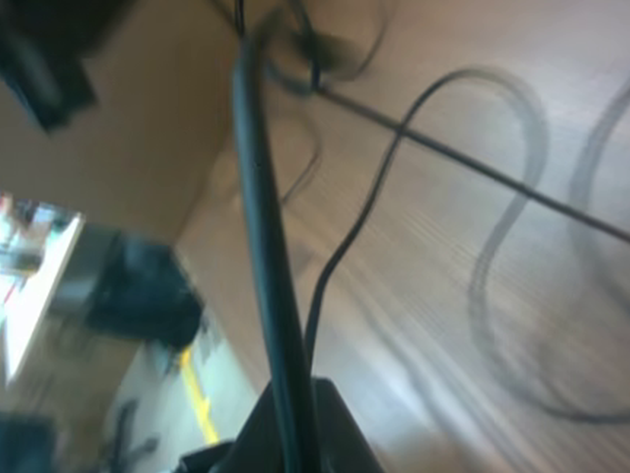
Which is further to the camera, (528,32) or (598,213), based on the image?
(528,32)

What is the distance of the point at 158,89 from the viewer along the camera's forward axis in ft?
2.295

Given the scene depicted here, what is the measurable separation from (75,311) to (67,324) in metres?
0.207

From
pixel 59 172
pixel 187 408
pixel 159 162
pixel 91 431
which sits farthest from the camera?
pixel 91 431

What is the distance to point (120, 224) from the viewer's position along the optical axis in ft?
2.521

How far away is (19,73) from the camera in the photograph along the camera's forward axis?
0.571 ft

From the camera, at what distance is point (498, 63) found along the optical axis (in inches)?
17.05

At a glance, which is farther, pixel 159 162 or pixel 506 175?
pixel 159 162

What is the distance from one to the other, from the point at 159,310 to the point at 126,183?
148.6 centimetres

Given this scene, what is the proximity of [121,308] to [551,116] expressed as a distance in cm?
202.9

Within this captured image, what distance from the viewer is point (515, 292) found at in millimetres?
372

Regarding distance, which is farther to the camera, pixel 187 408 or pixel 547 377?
pixel 187 408

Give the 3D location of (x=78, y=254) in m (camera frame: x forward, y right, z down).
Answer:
(2.137, -1.087, 0.083)

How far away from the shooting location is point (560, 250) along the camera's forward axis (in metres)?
0.354

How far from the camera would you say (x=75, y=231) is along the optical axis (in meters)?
1.752

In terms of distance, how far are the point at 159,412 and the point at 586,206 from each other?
237.2 centimetres

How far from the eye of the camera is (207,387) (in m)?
2.071

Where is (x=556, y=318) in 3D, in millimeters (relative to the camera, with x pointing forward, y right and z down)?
(346, 175, 59)

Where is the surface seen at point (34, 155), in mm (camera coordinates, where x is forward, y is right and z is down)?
(657, -400, -115)

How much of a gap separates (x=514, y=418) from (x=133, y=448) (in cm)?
253.6

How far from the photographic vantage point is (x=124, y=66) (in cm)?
66.1

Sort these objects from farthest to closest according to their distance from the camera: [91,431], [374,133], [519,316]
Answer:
1. [91,431]
2. [374,133]
3. [519,316]

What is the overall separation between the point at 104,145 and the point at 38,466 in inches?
75.83
